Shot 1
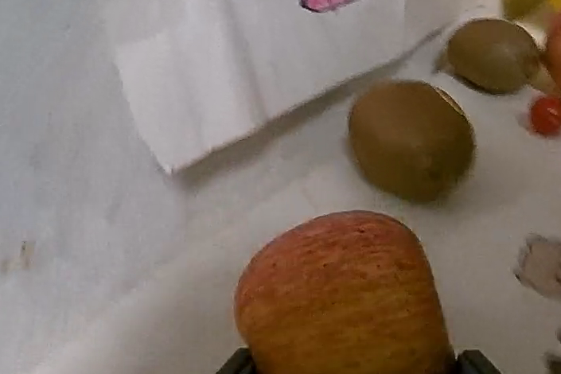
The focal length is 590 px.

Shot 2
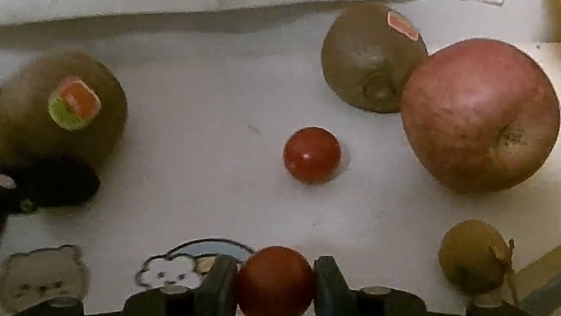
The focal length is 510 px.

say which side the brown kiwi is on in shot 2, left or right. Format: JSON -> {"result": "right"}
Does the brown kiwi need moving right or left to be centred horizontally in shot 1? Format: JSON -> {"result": "left"}
